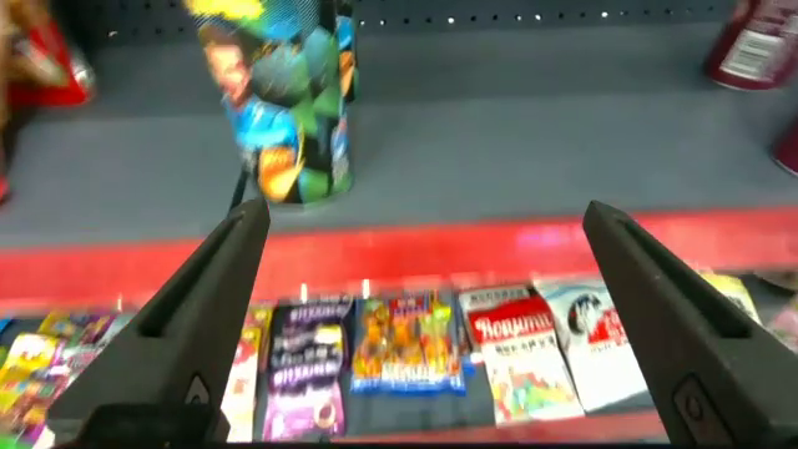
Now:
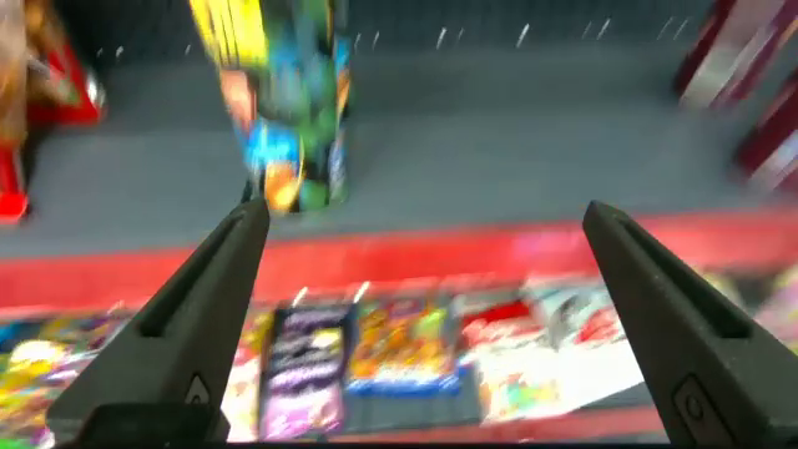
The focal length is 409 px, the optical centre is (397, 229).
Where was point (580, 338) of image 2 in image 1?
[592, 338]
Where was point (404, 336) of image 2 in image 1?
[408, 334]
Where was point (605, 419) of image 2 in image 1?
[615, 423]
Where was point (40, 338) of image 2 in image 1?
[37, 333]
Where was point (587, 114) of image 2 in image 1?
[609, 101]
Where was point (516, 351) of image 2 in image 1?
[524, 351]
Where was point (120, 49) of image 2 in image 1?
[113, 32]
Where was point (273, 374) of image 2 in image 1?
[272, 373]
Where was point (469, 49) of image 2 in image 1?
[481, 33]
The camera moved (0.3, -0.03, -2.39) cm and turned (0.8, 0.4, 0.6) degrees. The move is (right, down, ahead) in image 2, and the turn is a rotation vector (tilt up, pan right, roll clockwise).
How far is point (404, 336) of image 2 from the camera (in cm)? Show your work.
In image 1: (408, 334)
Lens distortion: small
Corrected for the turn = (408, 334) rotated by (-0.8, -0.4, -0.6) degrees = (406, 340)
Disparity in y = 340 - 336 = 4 px, too small to triangulate
Estimated depth: about 65.6 cm
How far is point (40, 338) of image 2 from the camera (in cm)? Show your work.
In image 1: (37, 333)
Lens distortion: small
Corrected for the turn = (37, 333) rotated by (-0.8, -0.4, -0.6) degrees = (32, 344)
Disparity in x = 32 - 40 = -8 px, too small to triangulate
Estimated depth: about 67.0 cm
